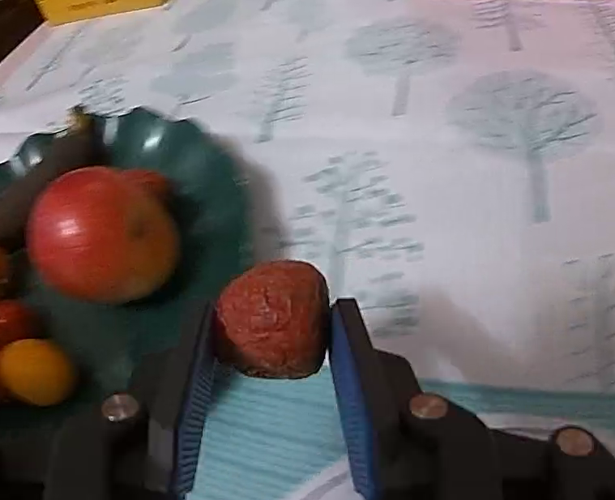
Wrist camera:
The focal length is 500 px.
Question: Depth reading at the point at column 351, row 156?
Answer: I'd say 27.8 centimeters.

Question: For this photo, is the point at column 332, row 122 or the wrinkled red fruit at pixel column 269, row 315 closer to the camera?
Answer: It looks like the wrinkled red fruit at pixel column 269, row 315 is nearer.

Question: What's the camera depth reading for the point at column 96, row 30?
Answer: 46.2 centimeters, roughly.

Question: Which of the point at column 497, row 405 or the point at column 591, row 104 is the shorter distance from the camera?
Answer: That would be the point at column 497, row 405.

Question: the camera and the point at column 336, row 225 more than 10 centimeters apart? Write 1 for yes and 0 for no.
Answer: 1

Question: If I'm looking through this camera, how far away is the point at column 612, row 422?
Answer: Roughly 16.7 centimeters from the viewpoint.

